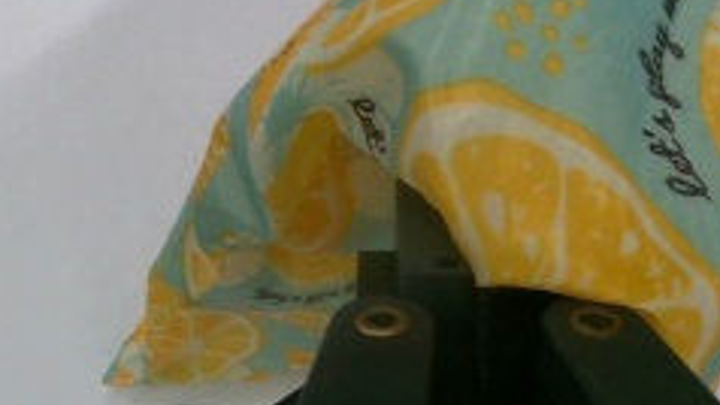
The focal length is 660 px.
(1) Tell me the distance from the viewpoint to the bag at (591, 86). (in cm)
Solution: 8.4 cm.
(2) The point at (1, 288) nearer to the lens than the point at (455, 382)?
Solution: No.
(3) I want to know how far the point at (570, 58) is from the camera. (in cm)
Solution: 8.5 cm.
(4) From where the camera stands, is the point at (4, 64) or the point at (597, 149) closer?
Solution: The point at (597, 149).
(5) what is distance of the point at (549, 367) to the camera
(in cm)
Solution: 7.1 cm.
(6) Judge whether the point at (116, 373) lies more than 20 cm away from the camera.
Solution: Yes.
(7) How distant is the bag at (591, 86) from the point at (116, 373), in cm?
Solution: 25.3 cm.
